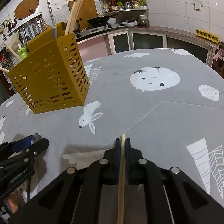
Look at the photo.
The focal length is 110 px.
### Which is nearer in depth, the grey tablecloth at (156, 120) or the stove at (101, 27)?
the grey tablecloth

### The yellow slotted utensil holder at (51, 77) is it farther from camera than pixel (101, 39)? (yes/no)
no

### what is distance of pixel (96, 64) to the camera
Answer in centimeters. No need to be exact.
29 cm

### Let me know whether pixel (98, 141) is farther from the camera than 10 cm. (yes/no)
yes

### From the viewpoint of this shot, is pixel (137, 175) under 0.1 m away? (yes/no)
yes

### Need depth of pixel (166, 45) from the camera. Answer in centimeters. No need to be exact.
85 cm

